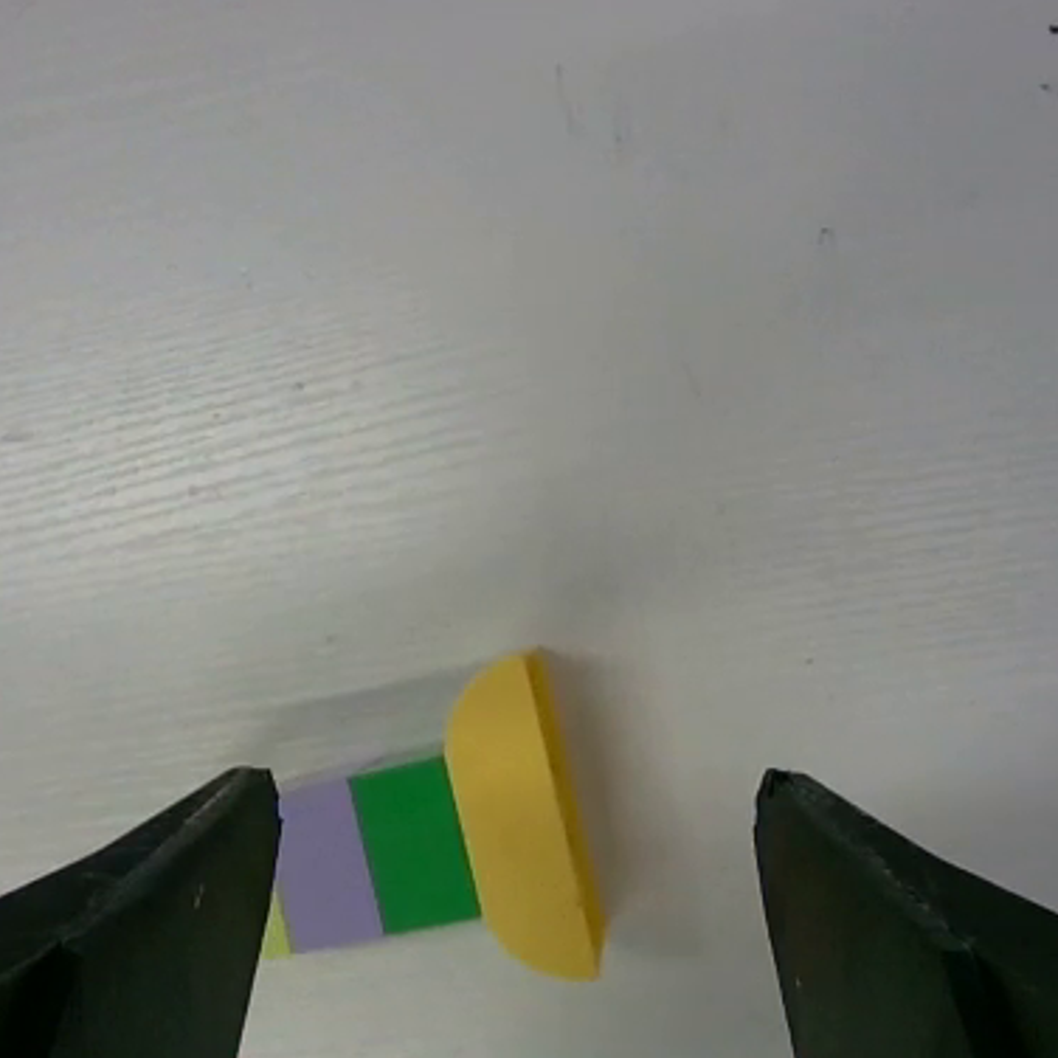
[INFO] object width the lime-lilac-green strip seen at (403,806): 1.8cm
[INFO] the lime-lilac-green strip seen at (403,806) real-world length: 3.0cm
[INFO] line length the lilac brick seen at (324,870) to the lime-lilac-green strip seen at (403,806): 2.0cm
